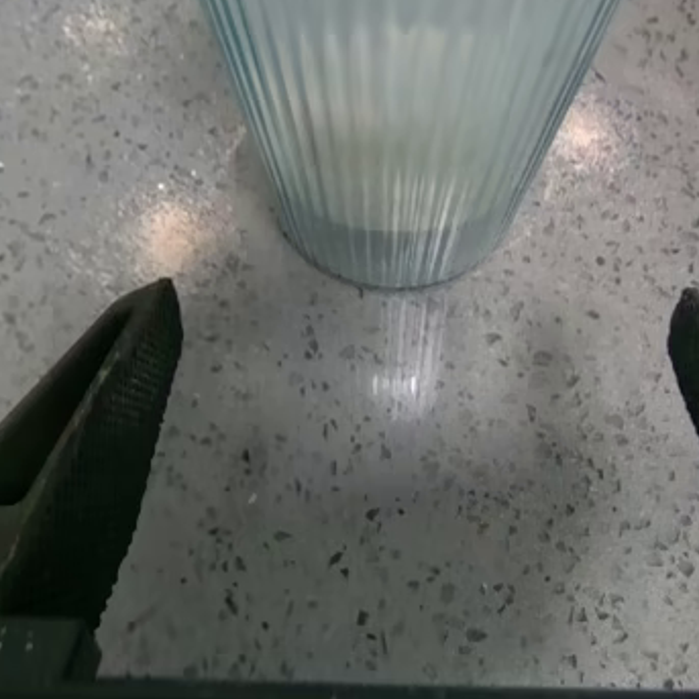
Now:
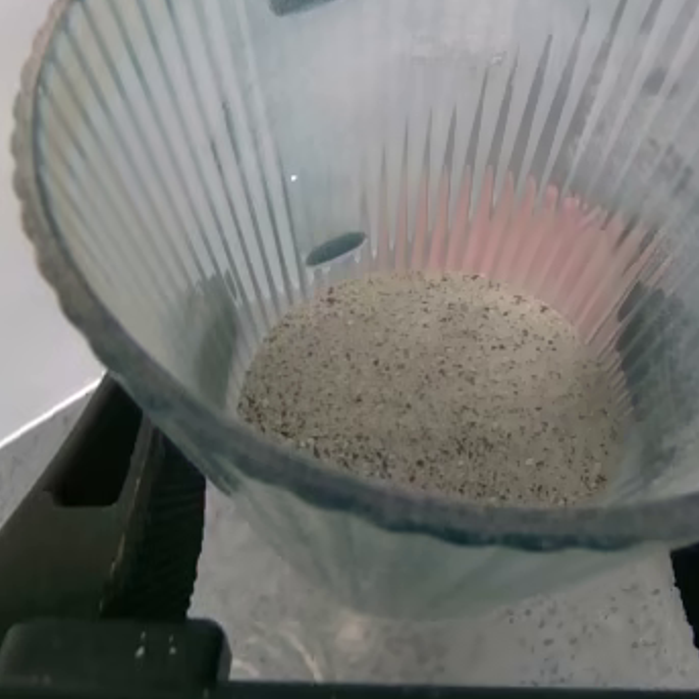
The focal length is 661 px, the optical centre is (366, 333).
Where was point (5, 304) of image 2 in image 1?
out of view
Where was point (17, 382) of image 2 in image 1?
out of view
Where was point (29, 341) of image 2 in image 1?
out of view
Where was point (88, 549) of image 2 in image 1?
on the gripper
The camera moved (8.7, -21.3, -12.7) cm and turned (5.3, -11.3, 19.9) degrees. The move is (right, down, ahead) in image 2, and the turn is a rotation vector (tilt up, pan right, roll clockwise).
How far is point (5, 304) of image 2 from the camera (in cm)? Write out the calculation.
In image 1: out of view, so can't triangulate
Depth by eye ≈ 36.1 cm
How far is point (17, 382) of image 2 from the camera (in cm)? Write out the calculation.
In image 1: out of view, so can't triangulate
Depth by eye ≈ 40.8 cm
